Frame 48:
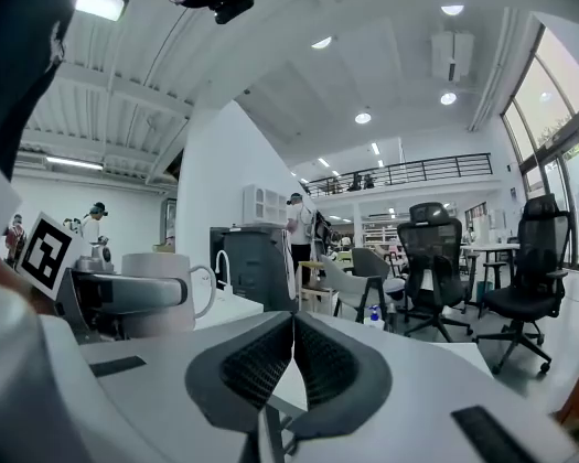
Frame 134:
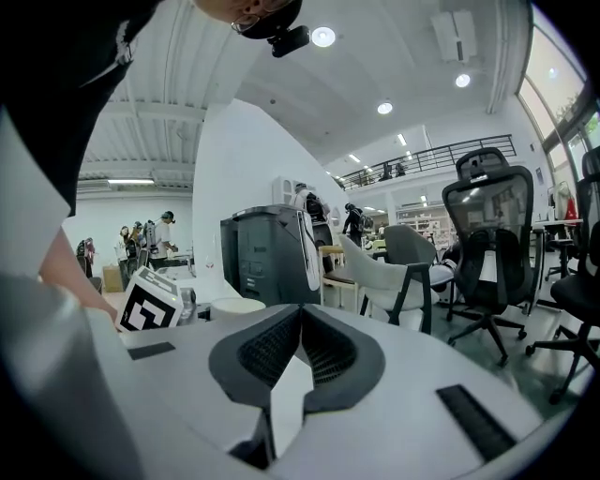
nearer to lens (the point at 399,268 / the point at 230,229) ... the point at 399,268
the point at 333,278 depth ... 1.13 m
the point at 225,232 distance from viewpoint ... 1.42 m
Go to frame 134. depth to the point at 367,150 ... 5.94 m
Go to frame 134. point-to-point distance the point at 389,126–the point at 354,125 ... 1.44 m
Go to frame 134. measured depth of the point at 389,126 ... 4.28 m
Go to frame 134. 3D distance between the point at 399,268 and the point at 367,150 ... 7.52 m
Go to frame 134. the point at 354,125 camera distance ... 4.89 m
